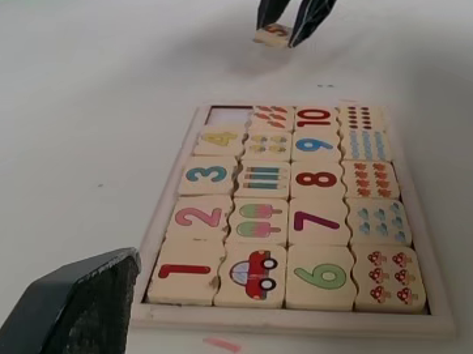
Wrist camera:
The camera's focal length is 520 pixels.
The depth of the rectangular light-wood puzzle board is 24 cm.
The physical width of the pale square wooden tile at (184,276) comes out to 3 cm.
